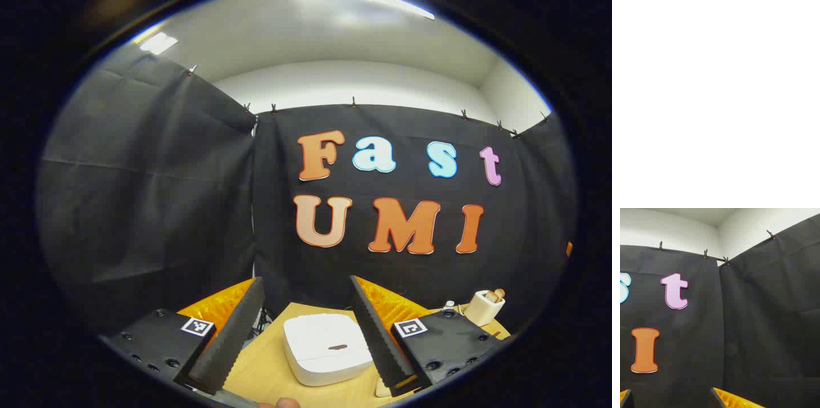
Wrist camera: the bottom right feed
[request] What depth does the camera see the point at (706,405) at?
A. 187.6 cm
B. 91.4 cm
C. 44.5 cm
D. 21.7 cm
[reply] B
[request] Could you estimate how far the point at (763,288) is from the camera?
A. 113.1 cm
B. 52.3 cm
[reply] A
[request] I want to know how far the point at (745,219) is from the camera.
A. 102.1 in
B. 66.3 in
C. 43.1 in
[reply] B
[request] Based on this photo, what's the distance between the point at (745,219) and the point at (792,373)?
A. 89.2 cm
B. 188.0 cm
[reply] B
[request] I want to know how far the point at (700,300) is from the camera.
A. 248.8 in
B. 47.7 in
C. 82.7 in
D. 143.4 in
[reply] B
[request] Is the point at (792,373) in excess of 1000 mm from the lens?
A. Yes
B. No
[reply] B
